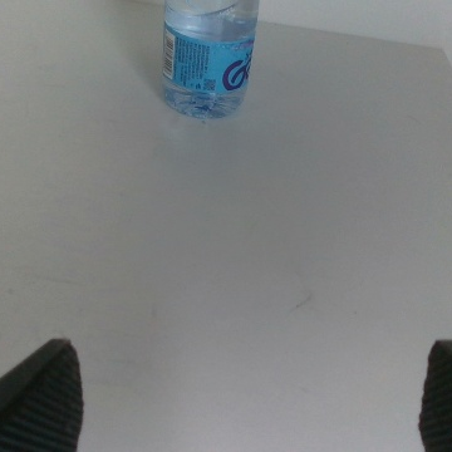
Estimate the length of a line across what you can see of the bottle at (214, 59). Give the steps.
Physical size ≈ 6.1 cm
Opposite edges: (163, 59), (250, 59)
Size in pixels = 250 - 163 = 87 px
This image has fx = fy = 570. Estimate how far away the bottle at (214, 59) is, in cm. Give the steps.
Distance = focal length · physical size / size in pixels = 570 · 6.1 / 87 = 40.0 cm
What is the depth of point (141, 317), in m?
0.276
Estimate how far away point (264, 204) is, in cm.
36.1
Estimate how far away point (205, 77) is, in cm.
39.4
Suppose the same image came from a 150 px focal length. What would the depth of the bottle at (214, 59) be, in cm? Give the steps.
Distance = focal length · physical size / size in pixels = 150 · 6.1 / 87 = 10.5 cm
